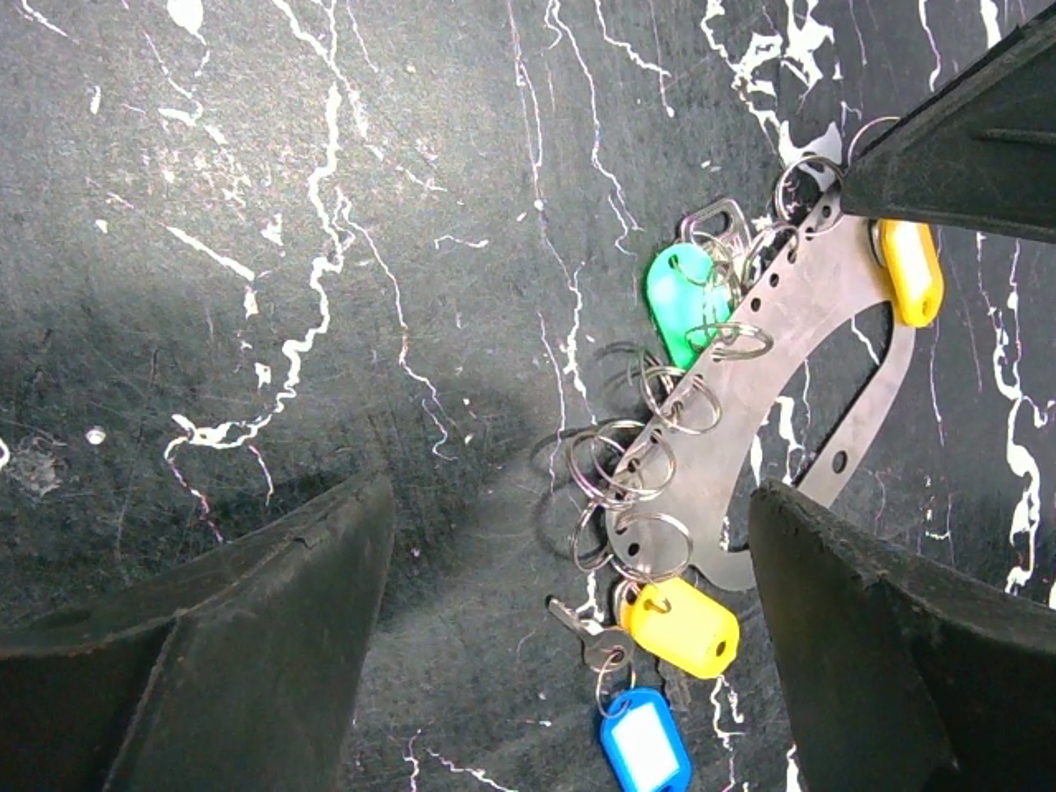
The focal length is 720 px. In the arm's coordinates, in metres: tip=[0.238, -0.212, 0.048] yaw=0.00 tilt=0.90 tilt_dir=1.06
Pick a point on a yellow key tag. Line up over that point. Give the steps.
Yellow key tag: pixel (677, 622)
Where the gripper would land: (498, 459)
Offset right in the image ≈ 0.054 m
Offset up in the image ≈ -0.053 m
Image right, in the arm's axes = (cos(yaw), sin(yaw)) = (cos(0.00), sin(0.00)) = (1.000, 0.000)
Image up, in the arm's axes = (-sin(yaw), cos(yaw)) = (0.000, 1.000)
Move = offset right × image right + offset up × image up = 0.054 × (1.000, 0.000) + (-0.053) × (0.000, 1.000) = (0.054, -0.053) m
Goal = tip + move = (0.238, -0.212) + (0.054, -0.053) = (0.292, -0.265) m
Length of the move = √(0.054² + (-0.053)²) = 0.076 m
Lined up before the move (within 0.02 m)? 0.076 ≥ 0.02, so no
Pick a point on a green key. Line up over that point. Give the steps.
Green key: pixel (687, 297)
Where the gripper would land: (498, 459)
Offset right in the image ≈ 0.056 m
Offset up in the image ≈ 0.040 m
Image right, in the arm's axes = (cos(yaw), sin(yaw)) = (cos(0.00), sin(0.00)) = (1.000, 0.000)
Image up, in the arm's axes = (-sin(yaw), cos(yaw)) = (0.000, 1.000)
Move = offset right × image right + offset up × image up = 0.056 × (1.000, 0.000) + 0.040 × (0.000, 1.000) = (0.056, 0.040) m
Goal = tip + move = (0.238, -0.212) + (0.056, 0.040) = (0.294, -0.172) m
Length of the move = √(0.056² + 0.040²) = 0.069 m
Lined up before the move (within 0.02 m)? 0.069 ≥ 0.02, so no
